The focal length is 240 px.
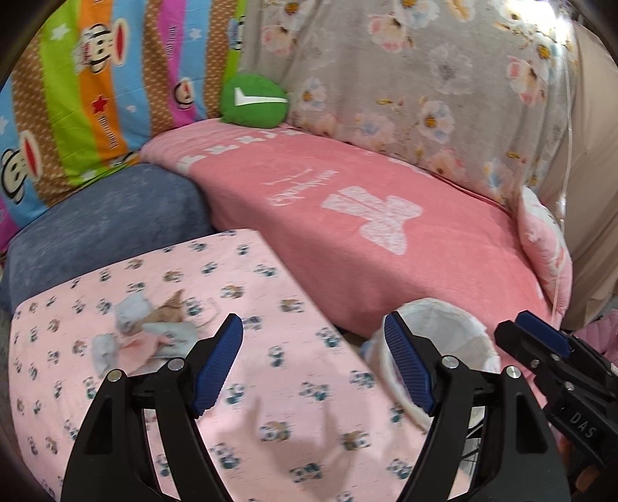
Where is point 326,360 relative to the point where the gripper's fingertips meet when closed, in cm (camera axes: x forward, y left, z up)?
(17.6, -1.6, -11.5)

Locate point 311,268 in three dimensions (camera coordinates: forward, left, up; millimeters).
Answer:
(521, 6, -34)

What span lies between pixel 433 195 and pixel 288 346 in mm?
678

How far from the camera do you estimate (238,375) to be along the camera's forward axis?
0.27 metres

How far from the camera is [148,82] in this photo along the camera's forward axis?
0.53 metres

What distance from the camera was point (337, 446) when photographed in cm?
21.4

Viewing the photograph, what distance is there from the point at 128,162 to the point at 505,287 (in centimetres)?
130.0

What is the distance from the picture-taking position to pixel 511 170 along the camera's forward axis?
66.2 cm

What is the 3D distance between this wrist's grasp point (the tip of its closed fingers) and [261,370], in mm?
203

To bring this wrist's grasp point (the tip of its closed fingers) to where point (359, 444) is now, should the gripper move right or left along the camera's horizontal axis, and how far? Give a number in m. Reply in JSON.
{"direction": "right", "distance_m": 0.056}

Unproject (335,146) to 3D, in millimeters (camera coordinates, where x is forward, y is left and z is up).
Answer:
(898, -85, 433)

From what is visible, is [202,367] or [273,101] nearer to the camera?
[202,367]

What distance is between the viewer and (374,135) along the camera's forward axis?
920 mm

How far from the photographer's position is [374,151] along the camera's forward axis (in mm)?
975

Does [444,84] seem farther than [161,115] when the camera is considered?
No

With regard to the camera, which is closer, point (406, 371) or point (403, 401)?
point (406, 371)

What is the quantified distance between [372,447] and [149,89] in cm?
113.2

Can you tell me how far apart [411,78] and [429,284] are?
0.79 metres

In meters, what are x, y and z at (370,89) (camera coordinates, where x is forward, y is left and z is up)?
(0.786, -0.231, 0.673)

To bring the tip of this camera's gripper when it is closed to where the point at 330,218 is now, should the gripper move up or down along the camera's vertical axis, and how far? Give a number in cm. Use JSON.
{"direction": "up", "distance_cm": 10.7}

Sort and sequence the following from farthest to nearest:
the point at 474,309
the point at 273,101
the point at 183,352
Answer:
the point at 273,101 > the point at 474,309 > the point at 183,352

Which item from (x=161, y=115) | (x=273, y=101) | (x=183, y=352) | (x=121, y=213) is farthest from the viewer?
(x=273, y=101)

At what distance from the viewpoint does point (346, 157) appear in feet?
2.66

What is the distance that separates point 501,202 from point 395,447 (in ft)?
3.25

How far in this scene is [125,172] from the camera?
652 mm

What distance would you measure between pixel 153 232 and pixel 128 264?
226 mm

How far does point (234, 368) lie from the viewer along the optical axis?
273 millimetres
